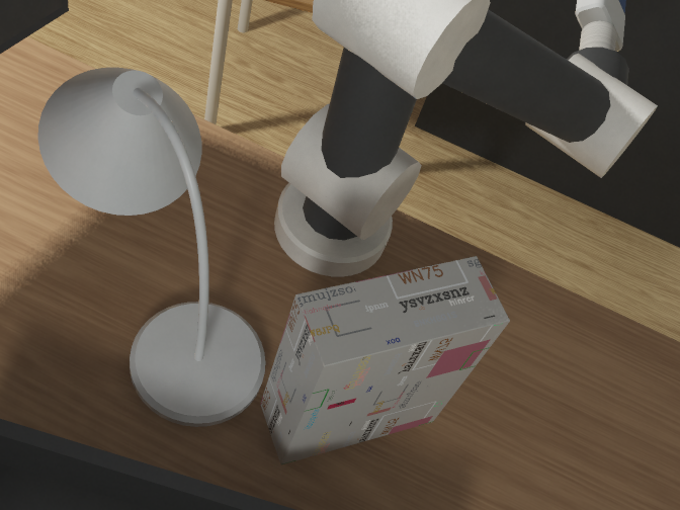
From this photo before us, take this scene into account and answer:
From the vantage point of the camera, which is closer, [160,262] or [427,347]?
[427,347]

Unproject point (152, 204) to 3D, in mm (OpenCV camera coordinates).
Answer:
(-165, -44, 738)

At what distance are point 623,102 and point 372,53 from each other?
375mm

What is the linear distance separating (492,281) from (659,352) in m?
0.20

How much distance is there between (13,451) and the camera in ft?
2.27

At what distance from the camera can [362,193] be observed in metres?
0.81

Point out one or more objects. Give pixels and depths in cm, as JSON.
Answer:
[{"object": "box", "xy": [377, 355], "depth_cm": 63.5}]

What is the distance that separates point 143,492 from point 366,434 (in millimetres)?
214

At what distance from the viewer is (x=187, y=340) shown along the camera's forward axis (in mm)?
813

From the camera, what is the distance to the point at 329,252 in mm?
885

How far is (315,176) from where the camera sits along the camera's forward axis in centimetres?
82.5

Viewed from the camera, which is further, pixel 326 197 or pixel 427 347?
pixel 326 197

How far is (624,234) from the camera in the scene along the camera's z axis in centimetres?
208.5

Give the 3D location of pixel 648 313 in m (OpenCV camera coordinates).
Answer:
(0.707, 0.134, 1.963)

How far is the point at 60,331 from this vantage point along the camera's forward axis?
2.655 feet

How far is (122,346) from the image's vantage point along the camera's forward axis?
2.672 ft

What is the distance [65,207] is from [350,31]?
39.5 cm
